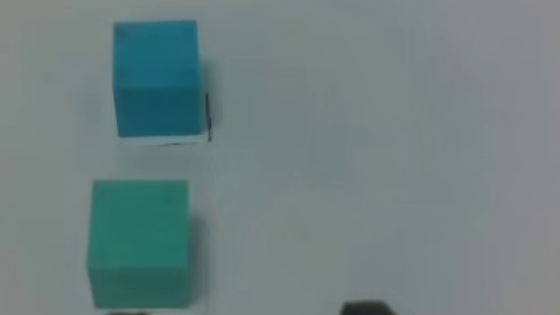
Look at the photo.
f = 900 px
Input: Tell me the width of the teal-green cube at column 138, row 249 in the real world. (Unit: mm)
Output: About 40 mm.
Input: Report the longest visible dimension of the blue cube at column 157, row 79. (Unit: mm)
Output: It measures roughly 55 mm.
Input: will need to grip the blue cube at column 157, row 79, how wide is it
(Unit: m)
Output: Around 0.039 m across.
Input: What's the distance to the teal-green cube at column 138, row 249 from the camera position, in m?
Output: Estimated at 0.360 m.
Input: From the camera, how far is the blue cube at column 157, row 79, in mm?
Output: It's roughly 409 mm from the lens.
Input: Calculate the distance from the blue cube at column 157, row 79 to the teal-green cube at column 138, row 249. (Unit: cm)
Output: My estimate is 8.6 cm.
